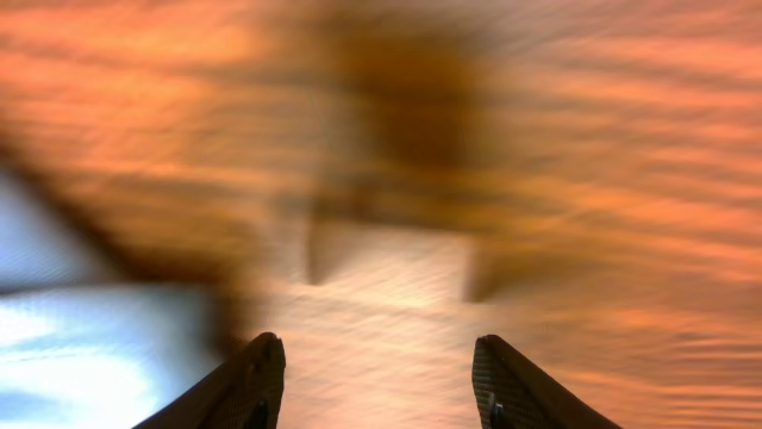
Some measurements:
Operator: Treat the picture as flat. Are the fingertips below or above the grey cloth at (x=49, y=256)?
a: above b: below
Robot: b
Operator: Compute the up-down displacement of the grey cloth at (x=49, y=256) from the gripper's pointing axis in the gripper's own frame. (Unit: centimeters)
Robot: up by 1.1 centimetres
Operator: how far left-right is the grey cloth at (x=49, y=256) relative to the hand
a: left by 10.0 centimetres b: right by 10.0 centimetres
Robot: a
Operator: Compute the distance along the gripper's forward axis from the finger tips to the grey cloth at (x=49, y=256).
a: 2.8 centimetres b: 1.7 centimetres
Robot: a
